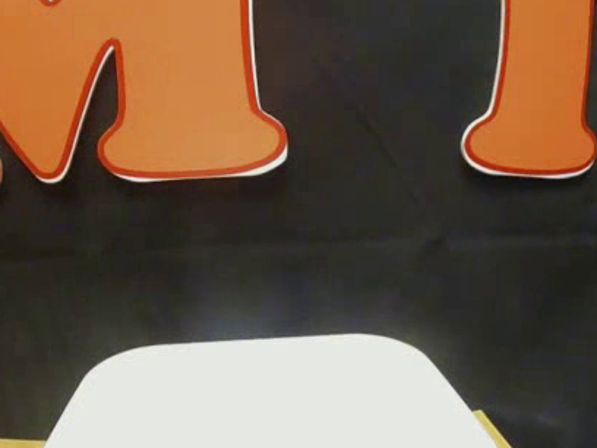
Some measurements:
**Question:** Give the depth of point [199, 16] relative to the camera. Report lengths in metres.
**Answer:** 0.319m.

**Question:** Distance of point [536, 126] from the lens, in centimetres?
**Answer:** 39.5cm.

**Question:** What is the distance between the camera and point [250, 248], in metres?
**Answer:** 0.415m.

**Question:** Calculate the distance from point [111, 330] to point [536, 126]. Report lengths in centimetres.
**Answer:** 47.2cm.

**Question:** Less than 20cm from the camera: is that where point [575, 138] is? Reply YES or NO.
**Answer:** NO.

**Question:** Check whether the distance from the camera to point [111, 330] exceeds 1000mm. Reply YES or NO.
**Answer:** NO.

